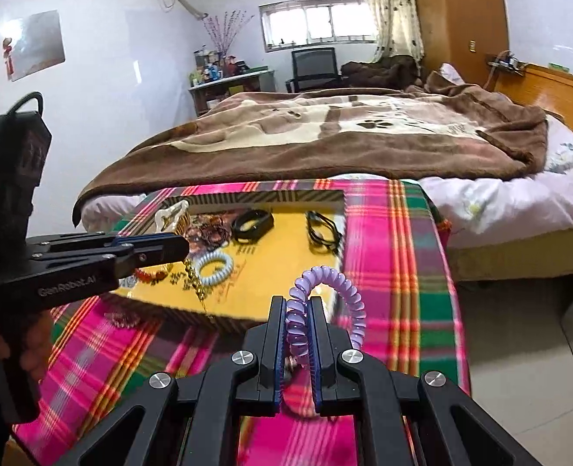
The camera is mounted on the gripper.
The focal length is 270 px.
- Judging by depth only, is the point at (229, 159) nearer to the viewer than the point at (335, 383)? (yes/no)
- no
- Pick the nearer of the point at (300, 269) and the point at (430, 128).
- Out of the point at (300, 269) and the point at (430, 128), closest to the camera is the point at (300, 269).
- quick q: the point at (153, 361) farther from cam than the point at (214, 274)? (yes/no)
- no
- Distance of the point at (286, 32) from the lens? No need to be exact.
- The estimated depth of the point at (286, 32) from the camera is 86 in.
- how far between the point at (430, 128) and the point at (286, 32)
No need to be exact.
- The segment joining the point at (430, 128) and the point at (286, 32) has a length of 86 in.
